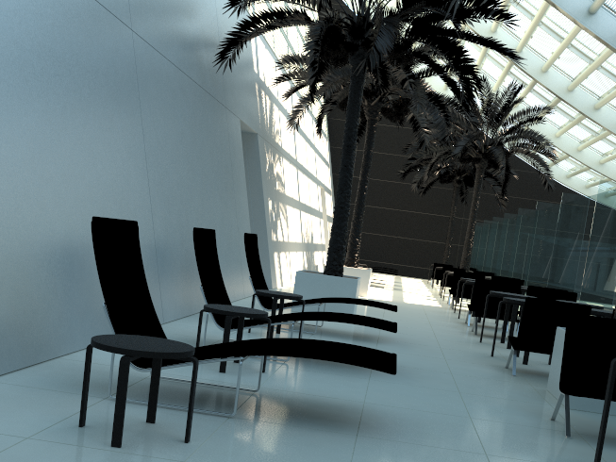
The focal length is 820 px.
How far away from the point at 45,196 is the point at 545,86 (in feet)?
68.6

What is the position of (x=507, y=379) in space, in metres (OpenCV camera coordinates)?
(2.10, 1.56, 8.47)

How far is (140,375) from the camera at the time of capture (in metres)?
6.18

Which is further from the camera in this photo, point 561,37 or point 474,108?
point 474,108

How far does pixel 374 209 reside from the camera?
125 ft

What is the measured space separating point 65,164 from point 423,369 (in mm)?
4023

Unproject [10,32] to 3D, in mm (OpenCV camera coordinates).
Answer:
(-2209, -1456, 6439)

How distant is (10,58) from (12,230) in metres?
1.31

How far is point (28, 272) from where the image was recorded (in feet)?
20.3

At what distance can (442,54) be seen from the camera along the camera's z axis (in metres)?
13.4

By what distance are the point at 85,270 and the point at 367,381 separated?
2.67m

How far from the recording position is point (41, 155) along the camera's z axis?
263 inches

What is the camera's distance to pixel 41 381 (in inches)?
218

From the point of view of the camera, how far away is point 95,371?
6.11m

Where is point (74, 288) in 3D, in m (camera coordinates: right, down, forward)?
(-1.97, 0.50, 7.01)

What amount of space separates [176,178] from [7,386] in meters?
5.72

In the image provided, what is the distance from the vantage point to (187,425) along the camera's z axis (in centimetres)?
442

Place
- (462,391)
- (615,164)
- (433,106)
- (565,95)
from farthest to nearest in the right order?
1. (615,164)
2. (565,95)
3. (433,106)
4. (462,391)

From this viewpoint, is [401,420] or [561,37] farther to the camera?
[561,37]

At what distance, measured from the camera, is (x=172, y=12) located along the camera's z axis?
11472 mm

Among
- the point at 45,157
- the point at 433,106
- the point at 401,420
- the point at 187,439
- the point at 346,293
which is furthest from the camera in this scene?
the point at 433,106

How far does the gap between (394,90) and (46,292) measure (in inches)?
542

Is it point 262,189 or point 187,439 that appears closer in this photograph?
point 187,439
